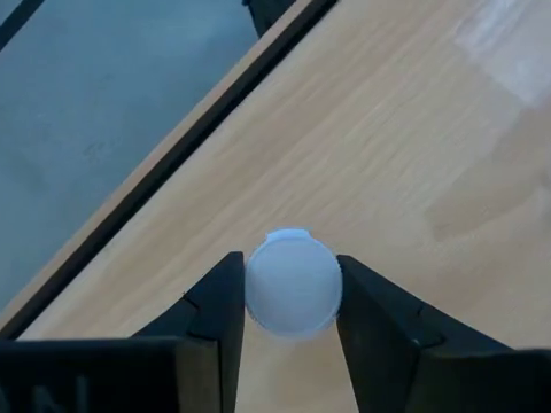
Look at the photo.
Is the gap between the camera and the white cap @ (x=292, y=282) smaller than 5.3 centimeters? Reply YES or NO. NO
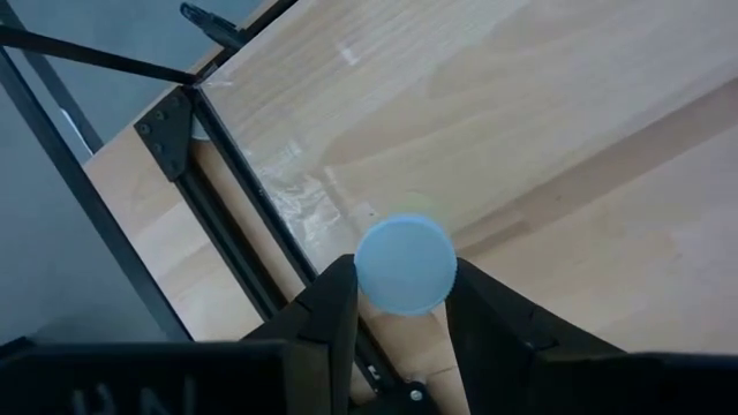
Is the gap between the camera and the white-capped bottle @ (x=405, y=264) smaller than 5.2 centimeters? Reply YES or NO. NO
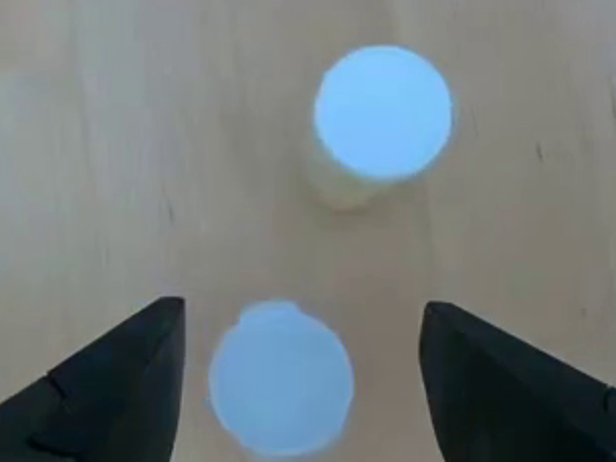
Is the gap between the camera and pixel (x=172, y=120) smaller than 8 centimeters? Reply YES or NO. NO
